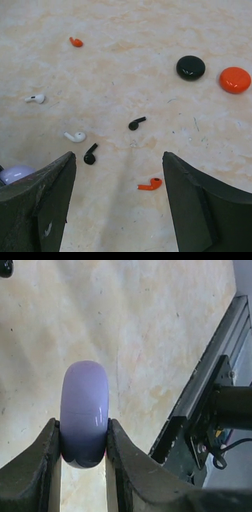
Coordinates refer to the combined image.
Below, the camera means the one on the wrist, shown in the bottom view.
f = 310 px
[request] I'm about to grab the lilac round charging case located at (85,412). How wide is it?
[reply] 1.9 cm
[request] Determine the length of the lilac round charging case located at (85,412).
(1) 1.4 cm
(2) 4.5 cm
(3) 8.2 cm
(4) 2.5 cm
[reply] (2) 4.5 cm
